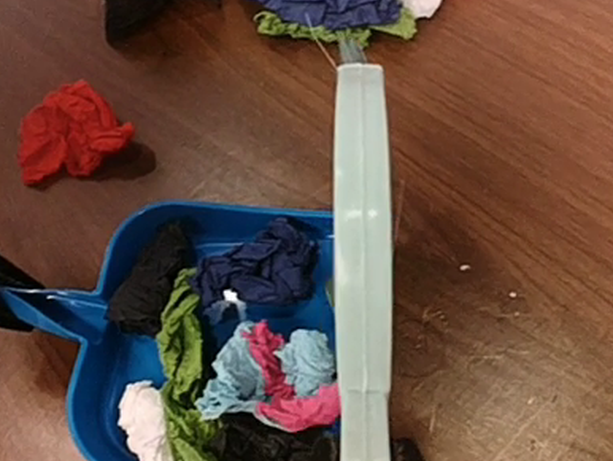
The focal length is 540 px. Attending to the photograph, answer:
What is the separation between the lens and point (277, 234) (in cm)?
20.8

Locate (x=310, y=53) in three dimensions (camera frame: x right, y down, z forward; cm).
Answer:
(0.1, -9.2, 27.2)

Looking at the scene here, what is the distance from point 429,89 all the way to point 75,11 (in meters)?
0.269

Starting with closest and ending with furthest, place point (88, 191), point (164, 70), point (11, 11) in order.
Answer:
1. point (88, 191)
2. point (164, 70)
3. point (11, 11)

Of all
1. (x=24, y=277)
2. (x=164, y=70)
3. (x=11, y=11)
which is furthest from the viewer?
(x=11, y=11)

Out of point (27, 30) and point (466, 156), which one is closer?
point (466, 156)

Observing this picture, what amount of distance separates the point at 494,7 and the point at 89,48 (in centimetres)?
25.4

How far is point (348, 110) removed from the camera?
0.323 ft

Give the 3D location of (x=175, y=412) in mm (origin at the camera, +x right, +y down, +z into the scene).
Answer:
(-47, 65, 182)

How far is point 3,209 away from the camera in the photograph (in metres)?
0.284

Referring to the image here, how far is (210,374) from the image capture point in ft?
0.643

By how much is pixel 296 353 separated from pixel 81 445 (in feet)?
0.297

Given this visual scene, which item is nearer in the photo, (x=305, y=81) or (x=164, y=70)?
(x=305, y=81)

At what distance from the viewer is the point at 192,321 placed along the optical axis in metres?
0.198

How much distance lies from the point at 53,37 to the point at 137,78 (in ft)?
0.352

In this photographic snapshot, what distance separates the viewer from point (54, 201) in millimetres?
275

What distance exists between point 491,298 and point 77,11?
13.32 inches

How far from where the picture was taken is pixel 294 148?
24.9 centimetres

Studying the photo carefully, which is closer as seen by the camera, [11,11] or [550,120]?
[550,120]

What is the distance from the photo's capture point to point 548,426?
17.3 cm

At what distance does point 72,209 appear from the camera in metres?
0.270

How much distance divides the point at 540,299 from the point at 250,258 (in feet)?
0.367

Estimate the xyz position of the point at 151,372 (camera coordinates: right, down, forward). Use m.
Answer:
(-0.065, 0.060, 0.215)
